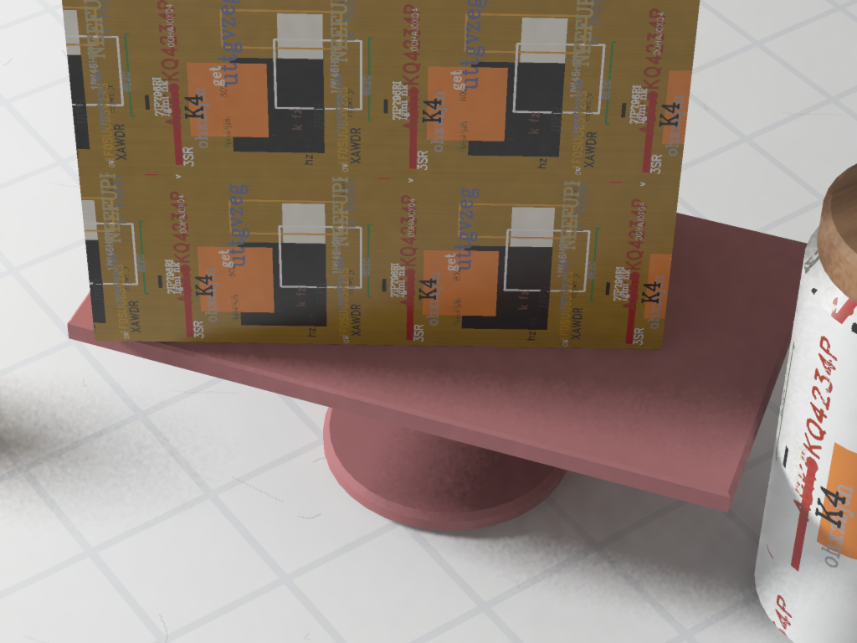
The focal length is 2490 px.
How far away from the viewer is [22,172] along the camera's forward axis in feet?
2.97

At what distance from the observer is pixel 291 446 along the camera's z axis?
804mm

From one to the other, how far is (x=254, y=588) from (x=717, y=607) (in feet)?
0.46

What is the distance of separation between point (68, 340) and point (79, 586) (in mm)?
111

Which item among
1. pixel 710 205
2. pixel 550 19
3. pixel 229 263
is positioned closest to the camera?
pixel 550 19

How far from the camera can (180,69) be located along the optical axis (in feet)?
2.20

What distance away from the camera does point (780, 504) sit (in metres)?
0.72

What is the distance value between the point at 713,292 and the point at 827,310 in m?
0.10

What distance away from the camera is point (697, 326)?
74.7 cm

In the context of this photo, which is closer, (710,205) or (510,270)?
(510,270)

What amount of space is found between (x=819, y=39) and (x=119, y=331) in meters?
0.36

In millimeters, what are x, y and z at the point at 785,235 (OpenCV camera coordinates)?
(127, -31, 887)

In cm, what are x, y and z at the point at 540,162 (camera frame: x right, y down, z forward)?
(3.1, -4.4, 69.1)

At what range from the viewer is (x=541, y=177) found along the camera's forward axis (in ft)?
2.28

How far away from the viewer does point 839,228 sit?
0.65 meters

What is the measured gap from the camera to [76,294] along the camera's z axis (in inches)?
33.74

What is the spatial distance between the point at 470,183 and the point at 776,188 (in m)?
0.24

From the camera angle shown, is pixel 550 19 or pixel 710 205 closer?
pixel 550 19

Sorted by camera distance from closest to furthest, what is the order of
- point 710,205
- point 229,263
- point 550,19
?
point 550,19, point 229,263, point 710,205

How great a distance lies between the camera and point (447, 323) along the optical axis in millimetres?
731

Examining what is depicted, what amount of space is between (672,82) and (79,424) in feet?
0.81

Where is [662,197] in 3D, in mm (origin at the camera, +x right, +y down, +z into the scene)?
(66, -35, 699)

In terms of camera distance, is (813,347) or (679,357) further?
(679,357)
